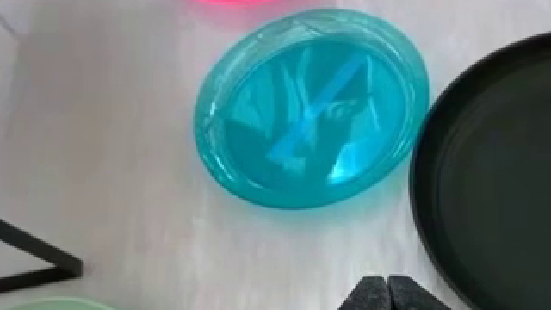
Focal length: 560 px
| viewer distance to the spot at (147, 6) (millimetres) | 482 |
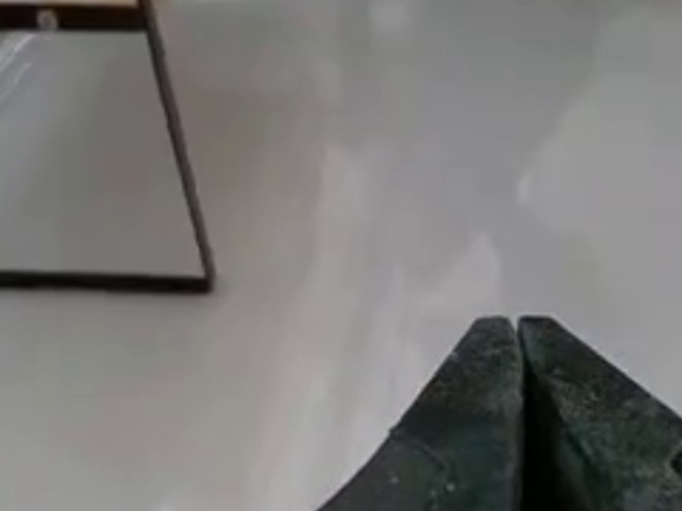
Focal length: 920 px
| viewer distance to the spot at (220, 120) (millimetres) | 533 |
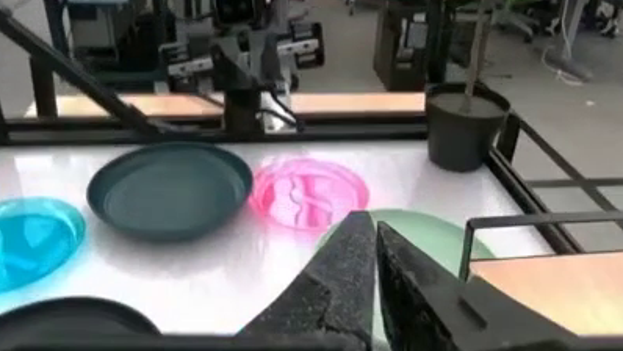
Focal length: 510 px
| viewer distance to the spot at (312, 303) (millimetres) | 67 |
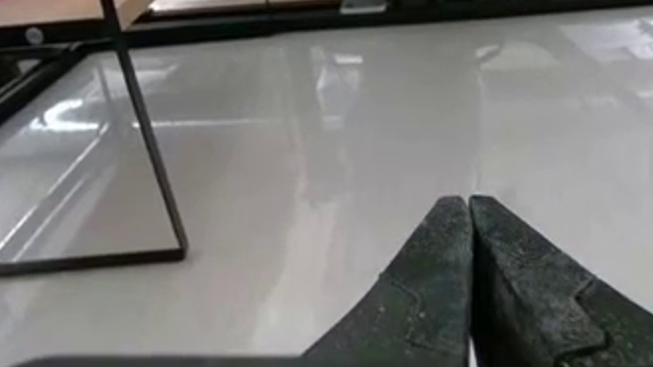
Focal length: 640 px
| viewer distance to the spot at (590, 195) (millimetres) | 373 |
